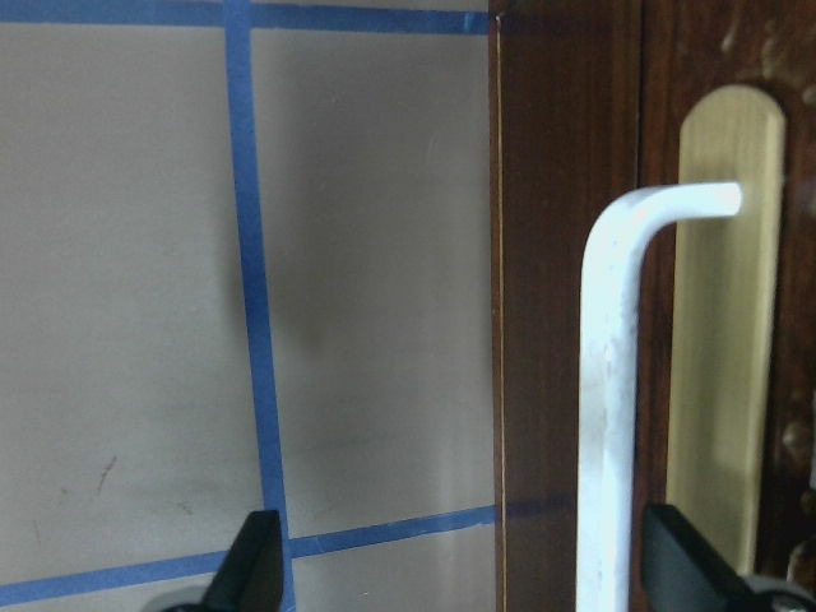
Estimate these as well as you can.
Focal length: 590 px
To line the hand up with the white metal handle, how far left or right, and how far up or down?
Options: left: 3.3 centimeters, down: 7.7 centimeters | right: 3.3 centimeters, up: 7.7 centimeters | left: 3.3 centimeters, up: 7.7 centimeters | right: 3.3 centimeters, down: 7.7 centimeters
right: 3.3 centimeters, up: 7.7 centimeters
